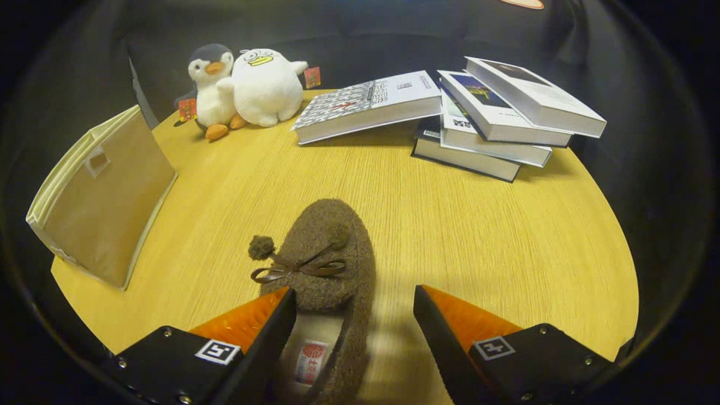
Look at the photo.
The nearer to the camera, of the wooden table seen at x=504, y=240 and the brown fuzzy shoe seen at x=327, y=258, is the brown fuzzy shoe.
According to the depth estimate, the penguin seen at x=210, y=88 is 0.363 metres from the camera.
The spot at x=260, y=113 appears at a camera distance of 0.426 metres.
